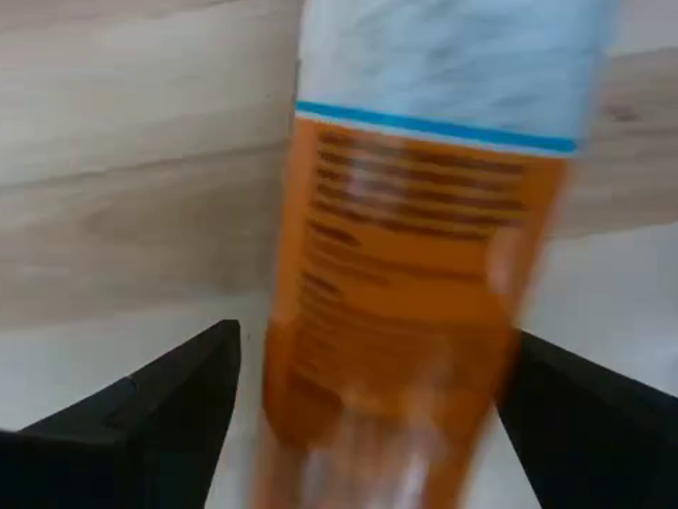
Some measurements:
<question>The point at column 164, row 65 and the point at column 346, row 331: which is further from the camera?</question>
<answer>Probably the point at column 164, row 65.</answer>
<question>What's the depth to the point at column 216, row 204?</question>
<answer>Maybe 10.6 cm.</answer>
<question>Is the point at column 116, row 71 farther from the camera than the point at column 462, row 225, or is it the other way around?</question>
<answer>the point at column 116, row 71</answer>
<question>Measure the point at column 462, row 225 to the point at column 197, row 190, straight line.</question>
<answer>Close to 6.3 cm.</answer>
